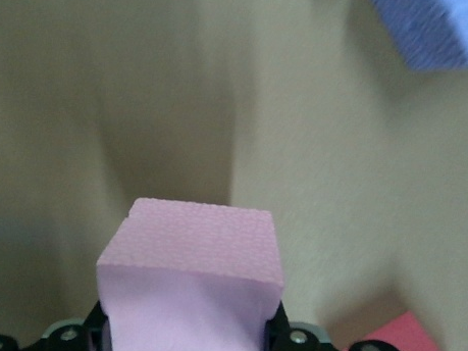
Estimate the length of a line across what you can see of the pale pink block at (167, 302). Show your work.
Actual span ≈ 5.8 cm
Edges: (101, 302), (279, 302)
Span in pixels = 279 − 101 = 178 px
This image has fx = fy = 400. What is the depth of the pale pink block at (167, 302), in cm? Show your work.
Distance = focal length × actual span ÷ span in pixels = 400 × 5.8 ÷ 178 = 13.0 cm
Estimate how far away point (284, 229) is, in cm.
24.0
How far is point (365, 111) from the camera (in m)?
0.224
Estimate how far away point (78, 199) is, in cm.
23.8
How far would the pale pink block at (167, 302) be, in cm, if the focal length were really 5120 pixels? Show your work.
Distance = focal length × actual span ÷ span in pixels = 5120 × 5.8 ÷ 178 = 166.8 cm
